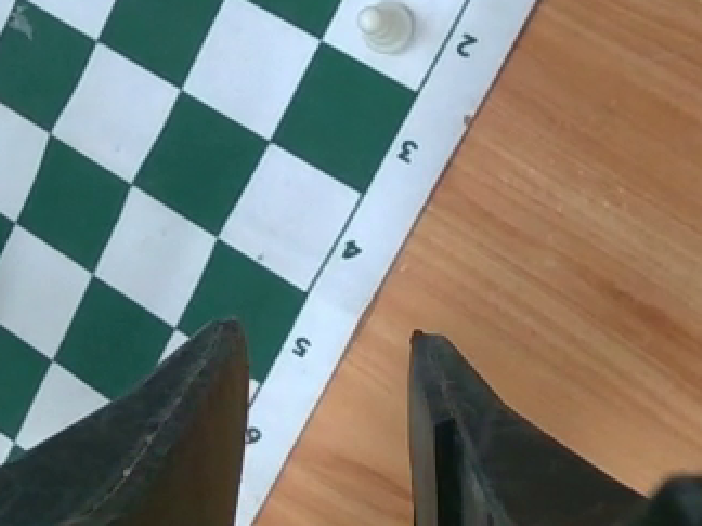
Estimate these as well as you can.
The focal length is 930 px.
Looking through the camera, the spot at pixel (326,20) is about 11.7 in away.
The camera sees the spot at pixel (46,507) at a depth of 3.1 in.
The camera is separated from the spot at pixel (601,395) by 11.2 in.
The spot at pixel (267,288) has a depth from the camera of 12.3 in.
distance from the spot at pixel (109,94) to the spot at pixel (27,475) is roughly 10.0 in
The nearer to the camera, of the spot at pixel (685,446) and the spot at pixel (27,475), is the spot at pixel (27,475).
